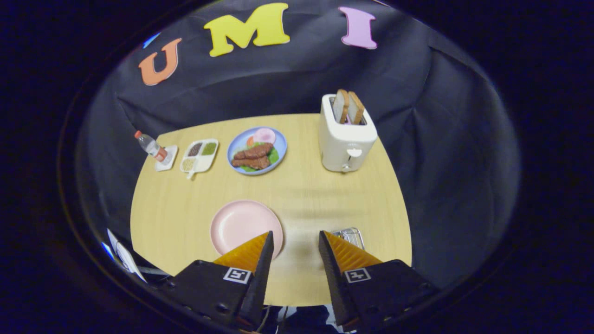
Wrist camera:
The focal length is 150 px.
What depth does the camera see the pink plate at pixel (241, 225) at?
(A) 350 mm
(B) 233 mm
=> (A) 350 mm
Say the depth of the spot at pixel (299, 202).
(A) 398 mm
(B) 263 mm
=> (A) 398 mm
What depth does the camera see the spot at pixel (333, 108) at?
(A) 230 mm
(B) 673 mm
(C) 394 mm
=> (C) 394 mm
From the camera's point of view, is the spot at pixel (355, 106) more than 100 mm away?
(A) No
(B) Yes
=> (B) Yes
